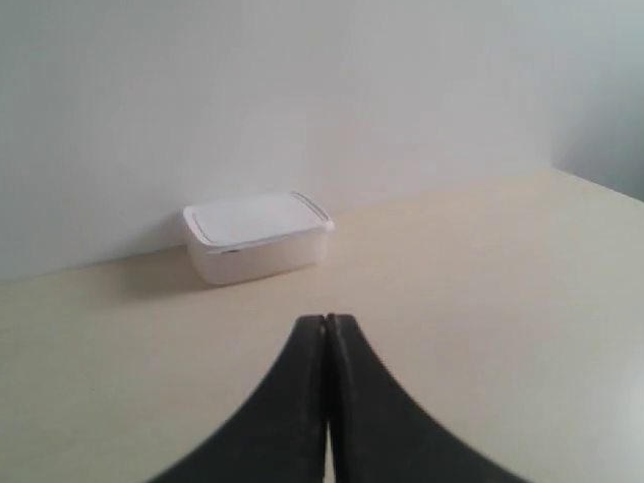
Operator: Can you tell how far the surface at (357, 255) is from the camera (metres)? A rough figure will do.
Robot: Approx. 0.71 m
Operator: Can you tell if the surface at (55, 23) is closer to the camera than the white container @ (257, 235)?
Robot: Yes
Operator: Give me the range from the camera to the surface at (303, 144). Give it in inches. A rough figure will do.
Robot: Approx. 29 in
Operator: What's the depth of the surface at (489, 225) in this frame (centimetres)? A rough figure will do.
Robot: Approx. 82 cm
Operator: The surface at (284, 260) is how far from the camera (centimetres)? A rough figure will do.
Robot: Approx. 65 cm
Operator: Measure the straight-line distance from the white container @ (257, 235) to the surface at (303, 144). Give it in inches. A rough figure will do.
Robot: Approx. 7 in
